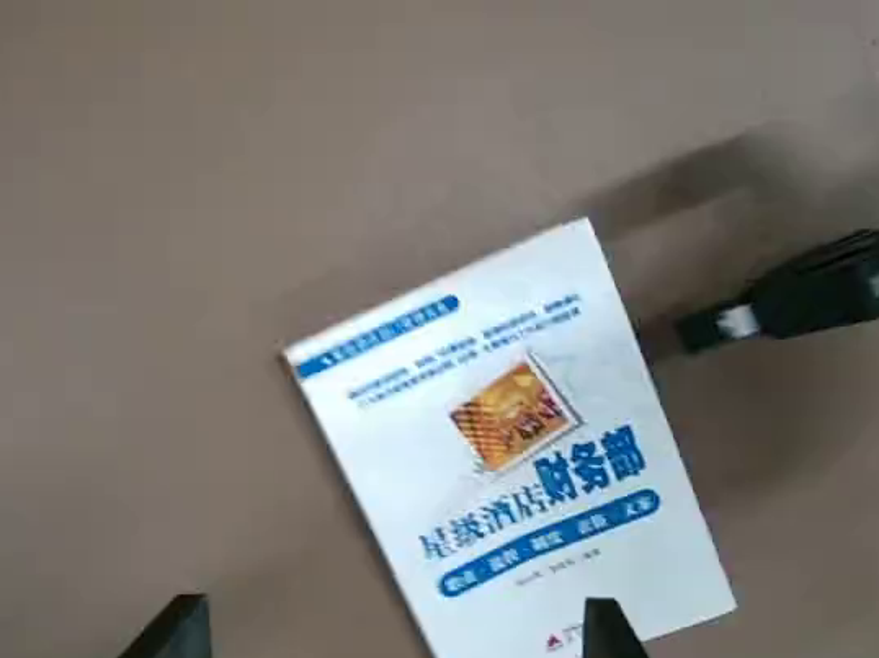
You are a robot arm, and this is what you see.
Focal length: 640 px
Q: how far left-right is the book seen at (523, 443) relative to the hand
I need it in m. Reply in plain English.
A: Roughly 0.054 metres to the right.
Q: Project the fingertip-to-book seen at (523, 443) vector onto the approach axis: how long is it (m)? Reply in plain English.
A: 0.196 metres from the fingertips.
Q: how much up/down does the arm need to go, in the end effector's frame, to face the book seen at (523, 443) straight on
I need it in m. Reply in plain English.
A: Target offset 0.003 metres up.
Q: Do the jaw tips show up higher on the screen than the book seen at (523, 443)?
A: No.
